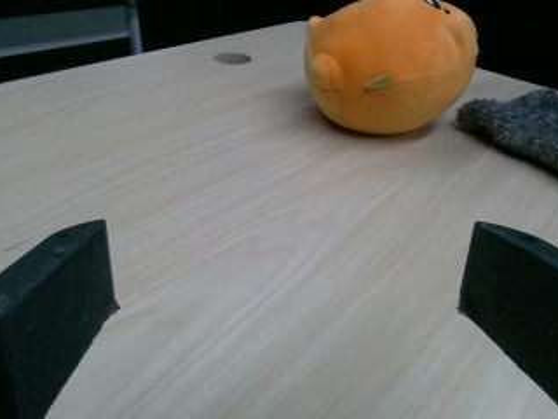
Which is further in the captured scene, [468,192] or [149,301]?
[468,192]

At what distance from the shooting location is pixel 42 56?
186.9 centimetres

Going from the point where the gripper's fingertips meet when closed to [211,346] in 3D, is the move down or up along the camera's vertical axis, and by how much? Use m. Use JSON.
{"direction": "down", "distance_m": 0.057}

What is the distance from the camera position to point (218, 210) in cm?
25.1

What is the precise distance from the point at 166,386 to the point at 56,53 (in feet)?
7.397

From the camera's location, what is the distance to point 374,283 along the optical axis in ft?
0.705

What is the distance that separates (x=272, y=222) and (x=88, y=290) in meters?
0.173

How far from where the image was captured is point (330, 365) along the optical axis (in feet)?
0.572

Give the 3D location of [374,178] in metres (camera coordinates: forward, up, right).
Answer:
(0.297, 0.023, 0.072)

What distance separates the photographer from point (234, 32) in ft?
4.792

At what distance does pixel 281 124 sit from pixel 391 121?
9.6cm

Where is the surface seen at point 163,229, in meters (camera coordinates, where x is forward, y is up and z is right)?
(0.233, -0.013, -0.073)

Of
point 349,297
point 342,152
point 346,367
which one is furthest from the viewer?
point 342,152

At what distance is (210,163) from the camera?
0.967 ft

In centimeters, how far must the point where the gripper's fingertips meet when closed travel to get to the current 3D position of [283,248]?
11.6

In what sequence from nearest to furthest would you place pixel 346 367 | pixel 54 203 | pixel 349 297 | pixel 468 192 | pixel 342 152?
pixel 346 367 < pixel 349 297 < pixel 54 203 < pixel 468 192 < pixel 342 152

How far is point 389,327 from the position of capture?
0.636 feet

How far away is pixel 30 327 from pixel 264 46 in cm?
54.0

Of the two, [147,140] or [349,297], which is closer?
[349,297]

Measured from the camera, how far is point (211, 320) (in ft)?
0.610

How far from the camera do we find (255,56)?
0.500m

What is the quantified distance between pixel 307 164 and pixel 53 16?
1.924 meters

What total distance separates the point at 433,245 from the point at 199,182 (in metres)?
0.163

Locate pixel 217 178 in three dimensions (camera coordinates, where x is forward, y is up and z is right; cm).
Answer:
(27.9, 2.3, -4.6)

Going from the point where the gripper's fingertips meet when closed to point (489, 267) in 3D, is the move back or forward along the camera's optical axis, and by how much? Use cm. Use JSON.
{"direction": "back", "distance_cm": 3.8}

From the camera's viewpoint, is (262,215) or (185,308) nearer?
(185,308)

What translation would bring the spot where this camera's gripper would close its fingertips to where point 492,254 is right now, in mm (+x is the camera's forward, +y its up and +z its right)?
(-39, -1, 39)
